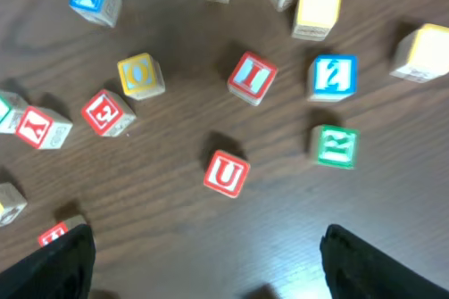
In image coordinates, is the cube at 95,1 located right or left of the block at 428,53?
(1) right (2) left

2

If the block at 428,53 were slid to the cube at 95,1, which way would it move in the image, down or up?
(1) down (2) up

2

